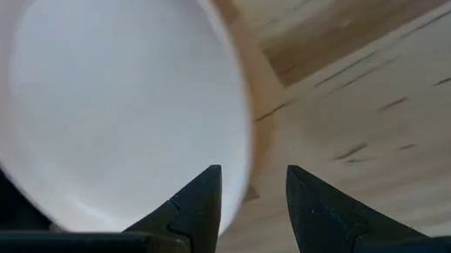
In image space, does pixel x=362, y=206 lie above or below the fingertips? below
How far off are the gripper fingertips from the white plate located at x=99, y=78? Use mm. 106
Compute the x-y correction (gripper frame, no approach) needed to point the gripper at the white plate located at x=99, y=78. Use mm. left by 83 / up by 29
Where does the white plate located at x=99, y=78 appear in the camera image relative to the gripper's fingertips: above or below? above
